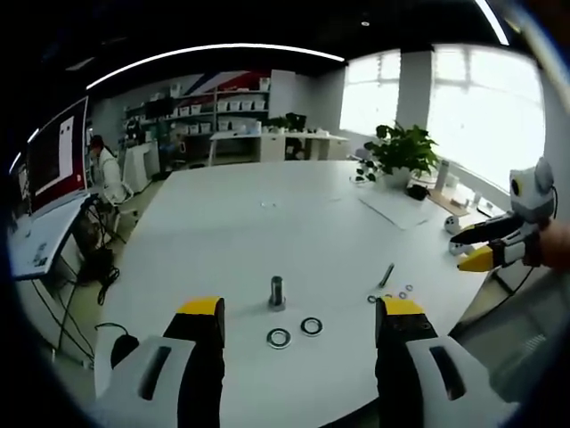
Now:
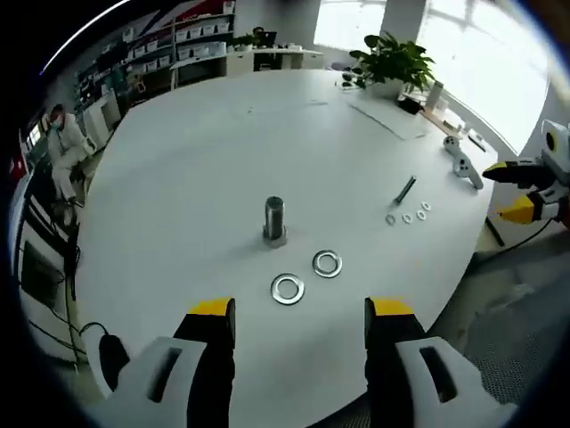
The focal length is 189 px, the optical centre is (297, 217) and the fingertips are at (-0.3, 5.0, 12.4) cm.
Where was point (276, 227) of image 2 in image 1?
[278, 297]
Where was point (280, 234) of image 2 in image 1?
[280, 302]
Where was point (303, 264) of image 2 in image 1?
[294, 325]
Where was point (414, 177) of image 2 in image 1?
[394, 264]
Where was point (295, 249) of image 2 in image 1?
[290, 314]
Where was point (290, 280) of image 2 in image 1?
[282, 333]
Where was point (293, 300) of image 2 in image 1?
[282, 346]
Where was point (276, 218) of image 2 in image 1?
[278, 290]
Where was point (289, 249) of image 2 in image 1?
[285, 313]
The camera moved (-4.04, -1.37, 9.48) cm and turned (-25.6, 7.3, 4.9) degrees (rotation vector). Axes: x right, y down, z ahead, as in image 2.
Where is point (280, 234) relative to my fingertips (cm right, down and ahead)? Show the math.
In image 1: (280, 302)
Lens distortion: small
With the camera's turn undone = (280, 302) rotated by (25.6, -7.3, -4.9) degrees = (261, 215)
Shift in x = 261 − 280 = -19 px
Pixels from centre = 261 − 297 = -36 px
Depth = (focal length × move right − pixels from centre × move ahead) / shift = (189 × (-4.04) − (-36) × 9.48) / (-19) = (-763.56 − (-341.28)) / (-19) = -422.28 / (-19) = 22.2 cm
Right of the camera = (x − centre x) × depth / focal length = (280 − 297) × 22.2 / 189 = -2.0 cm
Down from the camera = (y − centre y) × depth / focal length = (234 − 217) × 22.2 / 189 = 2.0 cm
Offset = (right, down, depth) − fingertips = (-2.0, 2.0, 22.2) − (-0.3, 5.0, 12.4) = (-1.7, -3.0, 9.8) cm
Between the fingers? no
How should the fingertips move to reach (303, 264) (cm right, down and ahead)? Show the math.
In image 1: (294, 325)
Lens distortion: too large to triangulate
Estimated depth ≈ 21.7 cm
Right of the camera = (x − centre x) × depth / focal length = (303 − 297) × 21.7 / 189 = 0.7 cm
Down from the camera = (y − centre y) × depth / focal length = (264 − 217) × 21.7 / 189 = 5.4 cm
Offset = (right, down, depth) − fingertips = (0.7, 5.4, 21.7) − (-0.3, 5.0, 12.4) = (1.0, 0.4, 9.3) cm
Between the fingers? no
